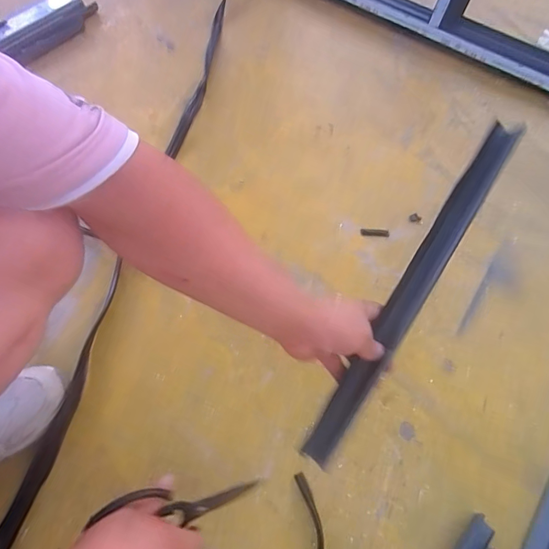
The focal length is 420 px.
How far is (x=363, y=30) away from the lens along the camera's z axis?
3.700ft

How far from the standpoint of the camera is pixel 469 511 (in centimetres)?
55.5

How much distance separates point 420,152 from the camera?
2.932ft

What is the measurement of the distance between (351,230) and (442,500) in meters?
0.440

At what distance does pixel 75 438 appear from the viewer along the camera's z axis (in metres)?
0.557

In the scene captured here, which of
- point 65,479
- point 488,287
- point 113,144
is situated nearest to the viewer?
point 113,144

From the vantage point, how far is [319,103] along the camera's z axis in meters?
0.958

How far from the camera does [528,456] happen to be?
597 mm

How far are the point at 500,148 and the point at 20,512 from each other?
71.8 centimetres

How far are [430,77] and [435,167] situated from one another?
30.6 centimetres

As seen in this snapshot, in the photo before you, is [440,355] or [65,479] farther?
[440,355]

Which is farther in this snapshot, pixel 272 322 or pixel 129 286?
pixel 129 286

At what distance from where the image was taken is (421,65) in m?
1.056

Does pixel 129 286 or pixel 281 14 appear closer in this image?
pixel 129 286

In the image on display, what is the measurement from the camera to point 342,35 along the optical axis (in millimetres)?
1120

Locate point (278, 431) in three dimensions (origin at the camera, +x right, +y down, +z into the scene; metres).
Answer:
(0.006, 0.216, 0.588)

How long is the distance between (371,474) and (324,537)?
3.84 inches

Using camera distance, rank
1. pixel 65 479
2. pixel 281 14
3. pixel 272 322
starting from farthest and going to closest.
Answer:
pixel 281 14 → pixel 65 479 → pixel 272 322

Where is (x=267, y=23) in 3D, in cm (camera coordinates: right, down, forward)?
(-2.0, -69.1, 113.2)

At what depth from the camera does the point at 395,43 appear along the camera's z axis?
1103mm

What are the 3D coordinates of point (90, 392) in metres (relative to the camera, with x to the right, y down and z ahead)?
(-0.257, 0.165, 0.586)

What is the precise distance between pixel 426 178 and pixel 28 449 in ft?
2.695

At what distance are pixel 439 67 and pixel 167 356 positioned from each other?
37.72 inches
